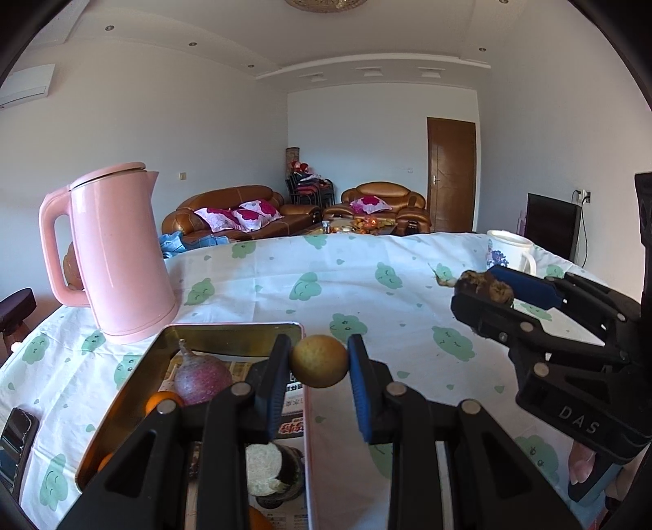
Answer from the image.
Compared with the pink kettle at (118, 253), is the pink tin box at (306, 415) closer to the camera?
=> yep
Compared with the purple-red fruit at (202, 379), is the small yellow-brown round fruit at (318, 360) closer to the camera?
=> yep
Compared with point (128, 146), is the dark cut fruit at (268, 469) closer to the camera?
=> yep
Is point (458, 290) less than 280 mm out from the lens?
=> yep
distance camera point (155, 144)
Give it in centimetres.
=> 194.0 cm
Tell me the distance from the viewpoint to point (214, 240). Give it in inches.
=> 59.5 in
